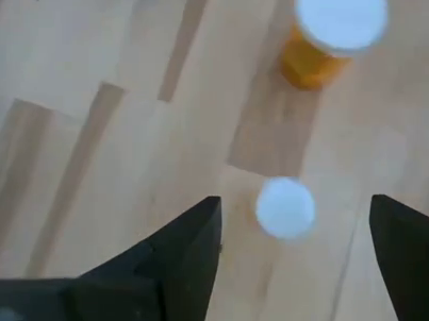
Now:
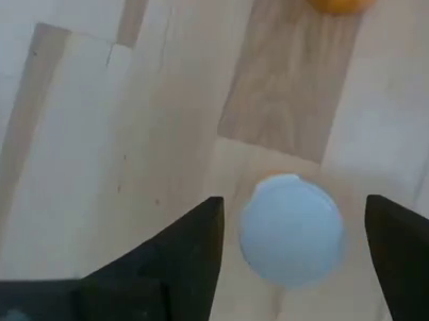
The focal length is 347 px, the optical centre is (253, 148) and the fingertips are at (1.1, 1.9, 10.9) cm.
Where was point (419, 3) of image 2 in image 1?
[357, 86]
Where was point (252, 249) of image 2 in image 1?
[266, 221]
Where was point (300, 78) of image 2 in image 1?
[283, 127]
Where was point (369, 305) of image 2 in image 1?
[332, 274]
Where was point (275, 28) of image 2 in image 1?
[266, 95]
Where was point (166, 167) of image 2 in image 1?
[187, 184]
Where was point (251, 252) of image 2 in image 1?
[265, 223]
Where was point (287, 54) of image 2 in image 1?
[274, 112]
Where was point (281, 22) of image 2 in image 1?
[270, 92]
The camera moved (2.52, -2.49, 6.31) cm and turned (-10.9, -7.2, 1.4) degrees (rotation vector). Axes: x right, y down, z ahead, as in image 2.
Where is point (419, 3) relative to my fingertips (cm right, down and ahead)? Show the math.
Match in image 1: (357, 86)
Lens distortion: small
Without the rotation = (357, 86) rotated by (10.9, 7.2, -1.4) degrees = (412, 6)
Shift in x = 412 − 419 = -7 px, too small to triangulate
Depth by eye ≈ 14.7 cm
Right of the camera = (x − centre x) × depth / focal length = (419 − 253) × 14.7 / 347 = 7.0 cm
Down from the camera = (y − centre y) × depth / focal length = (3 − 148) × 14.7 / 347 = -6.1 cm
From the fingertips = (right, down, depth) − fingertips = (7.0, -6.1, 14.7) − (1.1, 1.9, 10.9) = (5.9, -8.0, 3.8) cm
Between the fingers? no
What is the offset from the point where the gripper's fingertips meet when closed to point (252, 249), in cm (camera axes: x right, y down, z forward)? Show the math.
Match in image 1: (266, 221)
Lens distortion: small
Without the rotation = (266, 221) rotated by (10.9, 7.2, -1.4) degrees = (310, 153)
Shift in y = 153 − 249 = -96 px
Pixels from centre = 153 − 148 = 5 px
Depth = (focal length × move down − pixels from centre × move ahead) / shift = (347 × (-2.49) − 5 × 6.31) / (-96) = (-864.03 − 31.55) / (-96) = -895.58 / (-96) = 9.3 cm
Right of the camera = (x − centre x) × depth / focal length = (252 − 253) × 9.3 / 347 = 0.0 cm
Down from the camera = (y − centre y) × depth / focal length = (249 − 148) × 9.3 / 347 = 2.7 cm
From the fingertips = (right, down, depth) − fingertips = (0.0, 2.7, 9.3) − (1.1, 1.9, 10.9) = (-1.1, 0.8, -1.6) cm
Between the fingers? yes
